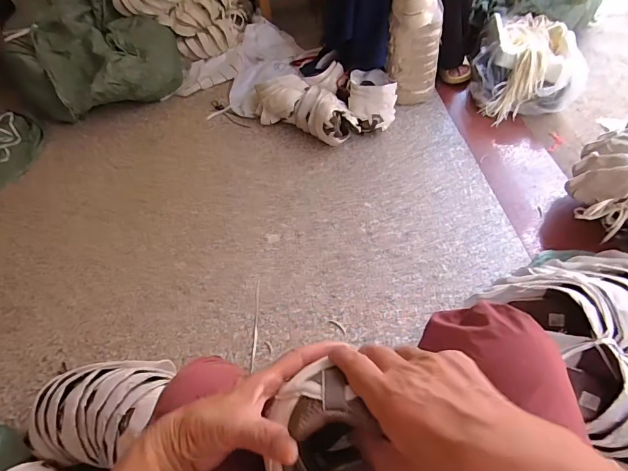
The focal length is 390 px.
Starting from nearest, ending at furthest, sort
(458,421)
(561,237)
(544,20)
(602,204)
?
(458,421) → (602,204) → (561,237) → (544,20)

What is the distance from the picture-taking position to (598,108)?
1.392 metres

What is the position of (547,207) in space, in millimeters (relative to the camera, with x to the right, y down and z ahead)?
(635, -78, 1051)

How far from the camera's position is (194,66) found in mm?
1596

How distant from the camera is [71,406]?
670mm

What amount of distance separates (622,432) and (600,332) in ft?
0.541

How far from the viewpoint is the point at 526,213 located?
3.393 feet

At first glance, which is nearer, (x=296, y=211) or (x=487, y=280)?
(x=487, y=280)

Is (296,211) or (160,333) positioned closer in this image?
(160,333)

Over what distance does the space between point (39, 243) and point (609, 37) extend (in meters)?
2.308

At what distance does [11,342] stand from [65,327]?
4.90 inches

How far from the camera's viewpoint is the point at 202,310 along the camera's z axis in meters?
0.931

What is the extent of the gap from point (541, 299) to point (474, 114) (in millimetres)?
768

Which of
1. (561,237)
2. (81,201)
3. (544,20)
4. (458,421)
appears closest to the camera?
(458,421)

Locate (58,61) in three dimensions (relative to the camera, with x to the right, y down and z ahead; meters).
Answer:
(-0.905, -0.618, 1.369)

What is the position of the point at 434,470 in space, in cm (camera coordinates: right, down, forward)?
(6.7, 13.1, 21.5)

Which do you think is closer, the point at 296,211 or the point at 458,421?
the point at 458,421

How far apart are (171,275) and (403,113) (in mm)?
917

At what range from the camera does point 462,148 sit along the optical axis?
1208mm

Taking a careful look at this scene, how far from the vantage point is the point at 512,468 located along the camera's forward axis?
0.201m

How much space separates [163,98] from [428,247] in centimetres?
114.7

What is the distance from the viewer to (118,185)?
1214 mm

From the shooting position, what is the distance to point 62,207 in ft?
3.803
